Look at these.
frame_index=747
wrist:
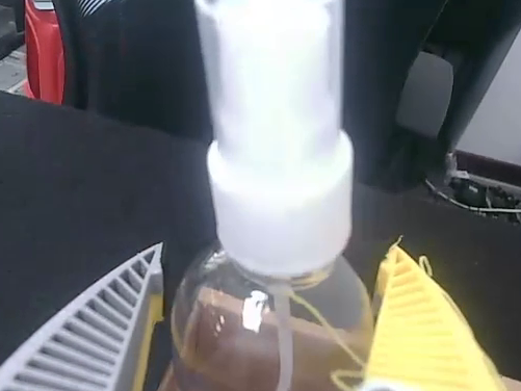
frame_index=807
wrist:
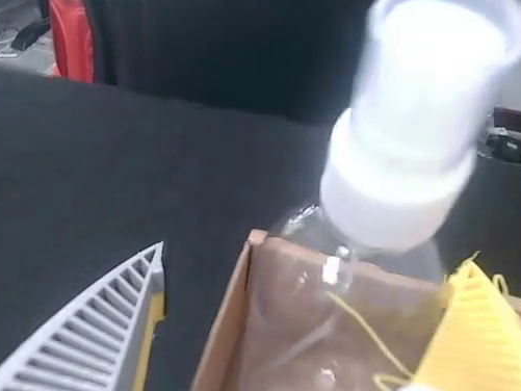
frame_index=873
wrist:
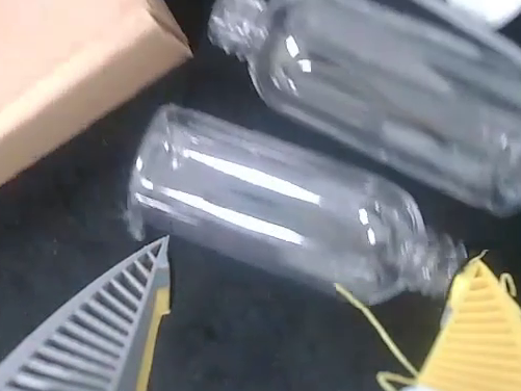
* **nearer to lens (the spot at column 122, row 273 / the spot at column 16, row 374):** the spot at column 16, row 374
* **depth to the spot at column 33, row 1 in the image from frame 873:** 19 centimeters
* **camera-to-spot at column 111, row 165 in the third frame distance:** 19 centimeters
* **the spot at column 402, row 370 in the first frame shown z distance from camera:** 9 centimeters
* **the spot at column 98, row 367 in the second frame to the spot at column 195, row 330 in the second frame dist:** 12 centimeters
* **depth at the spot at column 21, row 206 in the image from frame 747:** 24 centimeters
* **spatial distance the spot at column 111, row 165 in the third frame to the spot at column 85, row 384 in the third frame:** 12 centimeters
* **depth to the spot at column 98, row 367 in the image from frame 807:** 9 centimeters
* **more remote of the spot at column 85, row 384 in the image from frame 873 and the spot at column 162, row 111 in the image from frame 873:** the spot at column 162, row 111 in the image from frame 873
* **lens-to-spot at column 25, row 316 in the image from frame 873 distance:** 20 centimeters
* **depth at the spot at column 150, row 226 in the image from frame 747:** 25 centimeters
